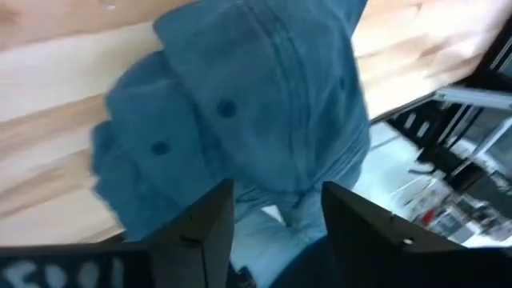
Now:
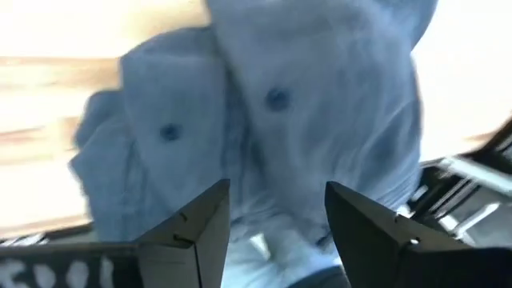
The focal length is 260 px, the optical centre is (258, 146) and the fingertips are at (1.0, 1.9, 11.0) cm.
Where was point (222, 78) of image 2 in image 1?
[184, 94]
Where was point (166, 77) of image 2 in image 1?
[143, 104]
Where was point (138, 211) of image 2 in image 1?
[156, 213]
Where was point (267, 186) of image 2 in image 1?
[243, 172]
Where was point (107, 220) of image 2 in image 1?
[135, 226]
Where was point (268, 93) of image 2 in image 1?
[217, 105]
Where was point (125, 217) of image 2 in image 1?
[147, 220]
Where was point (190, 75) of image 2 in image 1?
[160, 98]
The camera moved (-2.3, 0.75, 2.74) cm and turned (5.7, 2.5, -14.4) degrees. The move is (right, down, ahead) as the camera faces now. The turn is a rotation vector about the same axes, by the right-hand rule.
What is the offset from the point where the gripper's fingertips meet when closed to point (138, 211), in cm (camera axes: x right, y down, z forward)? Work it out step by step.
Same point in image 1: (156, 213)
Lens distortion: small
With the camera's turn undone = (156, 213) rotated by (-5.7, -2.5, 14.4) degrees = (122, 212)
Shift in x = 122 − 138 = -16 px
Pixels from centre = 122 − 258 = -136 px
Depth = (focal length × move right − pixels from centre × move ahead) / shift = (260 × (-2.3) − (-136) × 2.74) / (-16) = (-598 − (-372.64)) / (-16) = -225.36 / (-16) = 14.1 cm
Right of the camera = (x − centre x) × depth / focal length = (138 − 258) × 14.1 / 260 = -6.5 cm
Down from the camera = (y − centre y) × depth / focal length = (211 − 146) × 14.1 / 260 = 3.5 cm
Offset = (right, down, depth) − fingertips = (-6.5, 3.5, 14.1) − (1.0, 1.9, 11.0) = (-7.5, 1.6, 3.1) cm
Between the fingers? no
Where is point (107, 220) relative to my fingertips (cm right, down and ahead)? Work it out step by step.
Same point in image 1: (135, 226)
Lens distortion: small
With the camera's turn undone = (135, 226) rotated by (-5.7, -2.5, 14.4) degrees = (96, 220)
Shift in x = 96 − 107 = -11 px
Pixels from centre = 96 − 258 = -162 px
Depth = (focal length × move right − pixels from centre × move ahead) / shift = (260 × (-2.3) − (-162) × 2.74) / (-11) = (-598 − (-443.88)) / (-11) = -154.12 / (-11) = 14.0 cm
Right of the camera = (x − centre x) × depth / focal length = (107 − 258) × 14.0 / 260 = -8.1 cm
Down from the camera = (y − centre y) × depth / focal length = (220 − 146) × 14.0 / 260 = 4.0 cm
Offset = (right, down, depth) − fingertips = (-8.1, 4.0, 14.0) − (1.0, 1.9, 11.0) = (-9.1, 2.1, 3.0) cm
Between the fingers? no
